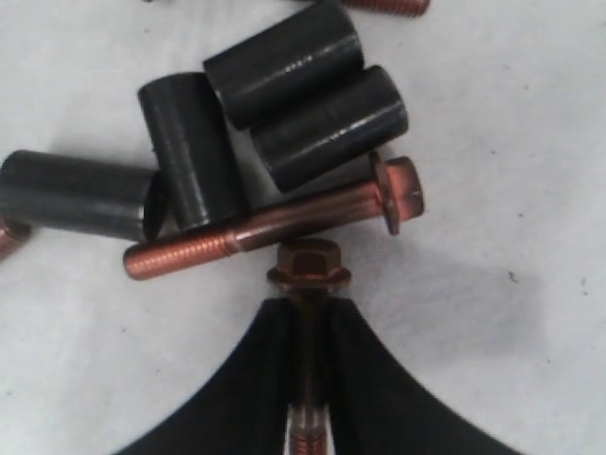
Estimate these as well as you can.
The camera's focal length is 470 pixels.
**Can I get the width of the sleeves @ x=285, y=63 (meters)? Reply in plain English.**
The real-world width of the sleeves @ x=285, y=63 is close to 0.017 meters.

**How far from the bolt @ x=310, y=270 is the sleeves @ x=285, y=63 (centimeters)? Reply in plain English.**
Measured point to point, the sleeves @ x=285, y=63 and the bolt @ x=310, y=270 are 4.7 centimeters apart.

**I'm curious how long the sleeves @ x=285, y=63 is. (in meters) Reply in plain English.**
In the real world, the longest dimension of the sleeves @ x=285, y=63 is about 0.034 meters.

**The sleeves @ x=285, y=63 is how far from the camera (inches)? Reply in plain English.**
The depth of the sleeves @ x=285, y=63 is 4.1 inches.

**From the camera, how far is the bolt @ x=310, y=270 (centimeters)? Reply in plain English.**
The camera sees the bolt @ x=310, y=270 at a depth of 10.7 centimeters.

